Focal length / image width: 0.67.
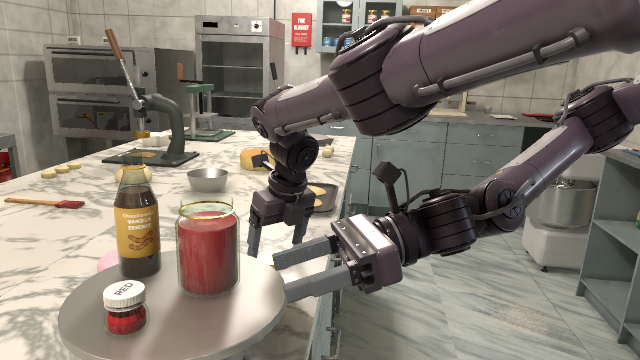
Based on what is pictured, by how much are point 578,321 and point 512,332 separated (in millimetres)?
409

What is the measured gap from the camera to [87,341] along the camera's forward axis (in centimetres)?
45.2

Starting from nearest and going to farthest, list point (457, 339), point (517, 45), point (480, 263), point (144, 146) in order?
point (517, 45) < point (144, 146) < point (457, 339) < point (480, 263)

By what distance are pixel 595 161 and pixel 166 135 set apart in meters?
2.39

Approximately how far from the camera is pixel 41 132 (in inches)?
153.30

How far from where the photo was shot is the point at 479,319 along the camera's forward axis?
7.295 feet

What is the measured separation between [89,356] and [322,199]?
843 millimetres

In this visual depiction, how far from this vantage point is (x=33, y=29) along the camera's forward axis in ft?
12.22

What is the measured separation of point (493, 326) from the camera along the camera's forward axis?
2.17 m

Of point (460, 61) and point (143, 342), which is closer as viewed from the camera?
point (460, 61)

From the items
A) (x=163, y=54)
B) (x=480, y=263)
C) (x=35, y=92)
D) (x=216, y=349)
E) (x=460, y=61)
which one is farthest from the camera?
(x=35, y=92)

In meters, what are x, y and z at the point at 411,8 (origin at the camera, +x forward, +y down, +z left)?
(3.588, -1.416, -0.755)

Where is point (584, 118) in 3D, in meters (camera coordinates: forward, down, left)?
(0.672, -0.095, -0.409)

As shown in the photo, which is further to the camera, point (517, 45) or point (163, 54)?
point (163, 54)

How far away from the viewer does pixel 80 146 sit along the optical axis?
4436mm

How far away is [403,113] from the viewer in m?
0.40

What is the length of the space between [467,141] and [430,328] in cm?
172.2

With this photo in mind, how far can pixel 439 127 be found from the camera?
3.37m

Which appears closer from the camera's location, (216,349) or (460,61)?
(460,61)

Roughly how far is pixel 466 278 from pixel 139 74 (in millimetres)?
2127

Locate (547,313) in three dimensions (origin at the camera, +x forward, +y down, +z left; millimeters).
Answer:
(2303, 707, -1206)

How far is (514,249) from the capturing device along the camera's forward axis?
3108 mm

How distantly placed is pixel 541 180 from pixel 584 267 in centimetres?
225.2
